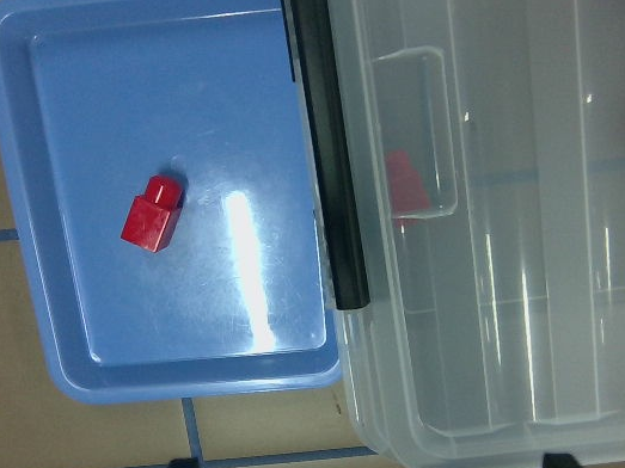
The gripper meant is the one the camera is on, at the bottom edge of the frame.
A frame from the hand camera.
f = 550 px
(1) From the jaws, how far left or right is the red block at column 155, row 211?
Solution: left by 14.6 cm
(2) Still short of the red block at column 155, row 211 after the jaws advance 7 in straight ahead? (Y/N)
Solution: Y
